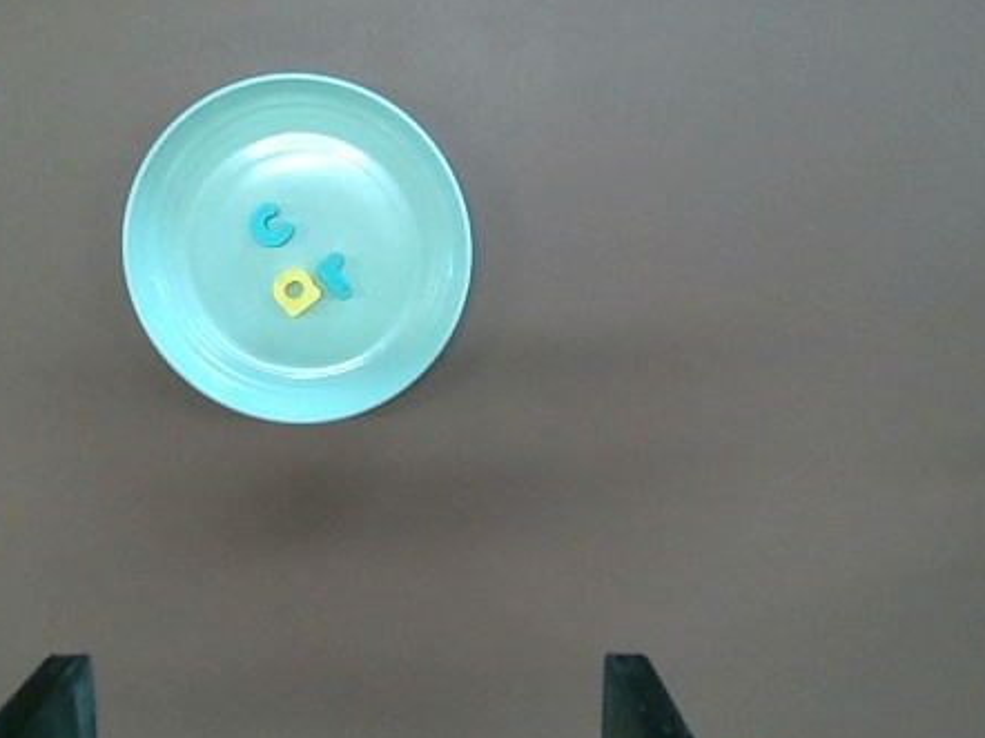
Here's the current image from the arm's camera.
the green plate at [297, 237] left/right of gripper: Left
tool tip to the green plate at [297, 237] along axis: 35 cm
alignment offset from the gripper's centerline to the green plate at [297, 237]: 5 cm to the left; 10 cm up
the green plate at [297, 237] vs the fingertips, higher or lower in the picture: Higher
